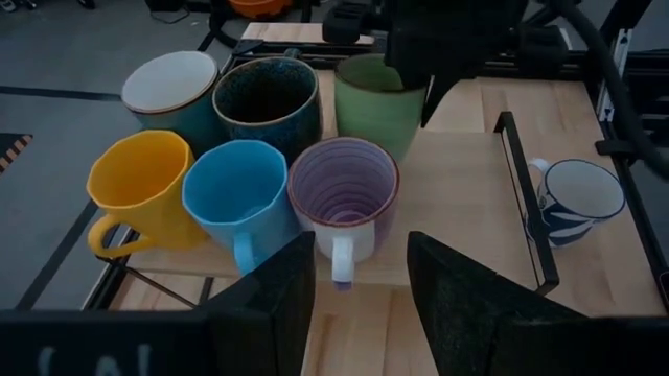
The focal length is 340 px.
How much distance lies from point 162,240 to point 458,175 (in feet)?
1.031

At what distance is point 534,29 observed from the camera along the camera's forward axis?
0.244m

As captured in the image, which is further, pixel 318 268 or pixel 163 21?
pixel 163 21

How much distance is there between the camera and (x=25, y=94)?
2.210m

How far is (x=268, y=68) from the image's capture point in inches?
13.43

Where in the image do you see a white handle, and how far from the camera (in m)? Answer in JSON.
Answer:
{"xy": [343, 259], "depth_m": 0.242}

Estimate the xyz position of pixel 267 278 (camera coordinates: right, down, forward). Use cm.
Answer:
(-1.5, 1.9, 7.2)

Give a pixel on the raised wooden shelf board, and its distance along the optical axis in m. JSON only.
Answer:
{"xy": [459, 179], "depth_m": 0.374}

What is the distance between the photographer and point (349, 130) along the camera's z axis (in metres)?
0.321

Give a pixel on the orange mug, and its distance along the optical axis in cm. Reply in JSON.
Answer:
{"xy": [138, 188], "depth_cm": 32.3}

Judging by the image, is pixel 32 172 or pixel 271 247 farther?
pixel 32 172

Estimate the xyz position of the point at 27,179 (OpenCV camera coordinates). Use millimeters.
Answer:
(-1642, -64, 1777)

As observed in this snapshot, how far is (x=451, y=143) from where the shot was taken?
40.4 cm

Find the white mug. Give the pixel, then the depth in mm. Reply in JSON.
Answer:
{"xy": [170, 89], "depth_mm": 315}

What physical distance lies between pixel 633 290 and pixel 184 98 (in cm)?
57.2

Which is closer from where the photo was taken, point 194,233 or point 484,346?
point 484,346

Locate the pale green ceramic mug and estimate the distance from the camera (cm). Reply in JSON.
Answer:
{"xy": [381, 104], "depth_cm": 29.1}

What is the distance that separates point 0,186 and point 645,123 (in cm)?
262.3

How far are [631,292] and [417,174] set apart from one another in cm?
32.4

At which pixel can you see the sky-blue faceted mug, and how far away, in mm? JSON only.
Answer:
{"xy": [235, 198], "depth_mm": 327}

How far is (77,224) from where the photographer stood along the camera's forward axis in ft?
5.215

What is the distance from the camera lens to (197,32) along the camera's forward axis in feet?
8.264

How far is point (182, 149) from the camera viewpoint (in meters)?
0.305
